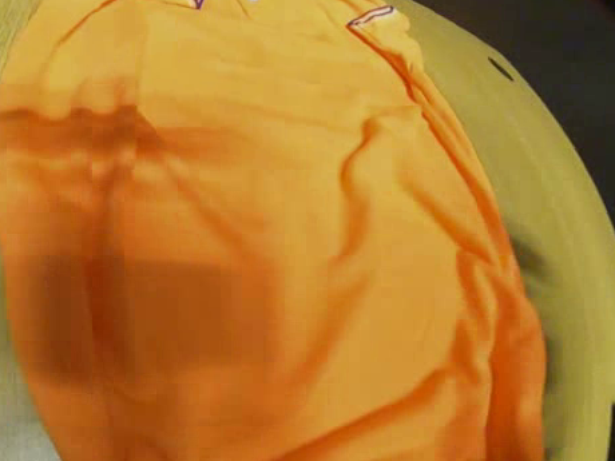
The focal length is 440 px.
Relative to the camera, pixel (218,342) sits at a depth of 14.6 centimeters.
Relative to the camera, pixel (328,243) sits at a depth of 20.1 centimeters.
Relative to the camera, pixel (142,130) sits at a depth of 17.5 centimeters.
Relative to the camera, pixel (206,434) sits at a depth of 12.6 centimeters.
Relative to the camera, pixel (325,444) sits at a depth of 15.6 centimeters.
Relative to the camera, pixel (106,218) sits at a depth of 14.4 centimeters.
